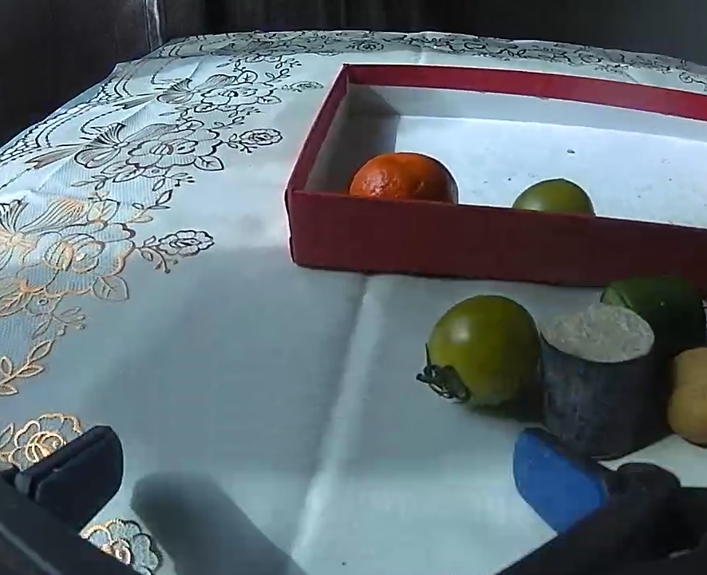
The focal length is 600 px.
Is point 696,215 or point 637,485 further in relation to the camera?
point 696,215

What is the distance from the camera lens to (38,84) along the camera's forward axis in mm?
672

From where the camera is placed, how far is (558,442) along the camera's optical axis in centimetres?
12.5

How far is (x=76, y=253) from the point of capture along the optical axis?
245 mm

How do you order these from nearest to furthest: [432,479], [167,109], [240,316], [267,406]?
[432,479]
[267,406]
[240,316]
[167,109]

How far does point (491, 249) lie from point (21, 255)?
0.680 ft

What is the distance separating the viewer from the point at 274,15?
29.11 inches

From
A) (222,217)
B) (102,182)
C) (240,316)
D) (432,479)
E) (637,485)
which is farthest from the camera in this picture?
(102,182)

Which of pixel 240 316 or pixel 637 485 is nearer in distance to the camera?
pixel 637 485

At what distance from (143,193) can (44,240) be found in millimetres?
59

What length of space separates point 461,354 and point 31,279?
184 millimetres

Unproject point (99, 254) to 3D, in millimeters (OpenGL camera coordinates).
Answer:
(-112, 15, -245)

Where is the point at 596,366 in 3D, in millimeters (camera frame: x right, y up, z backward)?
(65, -21, -148)

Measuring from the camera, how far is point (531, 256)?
218 millimetres

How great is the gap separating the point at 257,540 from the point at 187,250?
0.14 meters

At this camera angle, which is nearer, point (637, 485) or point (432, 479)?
point (637, 485)

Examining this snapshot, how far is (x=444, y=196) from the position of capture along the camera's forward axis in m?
0.23

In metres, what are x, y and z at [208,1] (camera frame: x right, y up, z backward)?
(-0.176, 0.356, -0.663)

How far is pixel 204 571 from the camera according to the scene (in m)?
0.13

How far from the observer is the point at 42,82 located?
2.219 ft

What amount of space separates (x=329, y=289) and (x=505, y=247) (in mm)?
68

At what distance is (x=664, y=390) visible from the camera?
0.16 meters

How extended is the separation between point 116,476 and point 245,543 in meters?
0.04
